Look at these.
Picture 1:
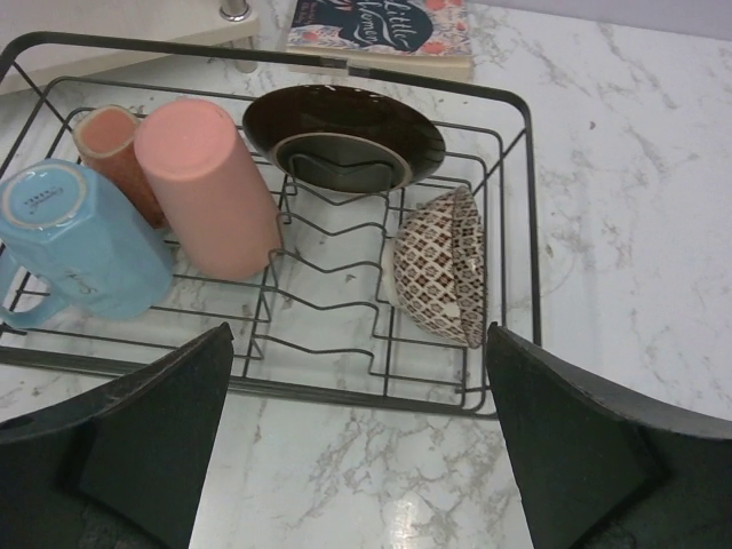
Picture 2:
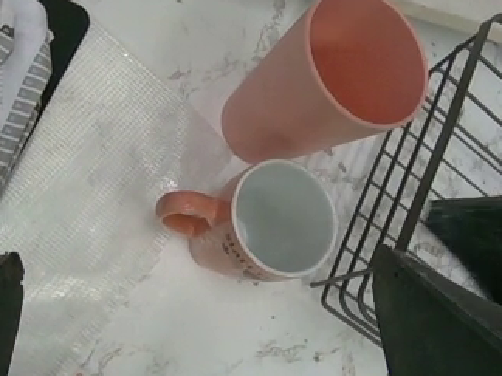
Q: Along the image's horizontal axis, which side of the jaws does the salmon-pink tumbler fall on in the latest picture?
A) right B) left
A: A) right
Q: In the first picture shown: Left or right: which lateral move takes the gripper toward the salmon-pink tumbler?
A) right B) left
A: B) left
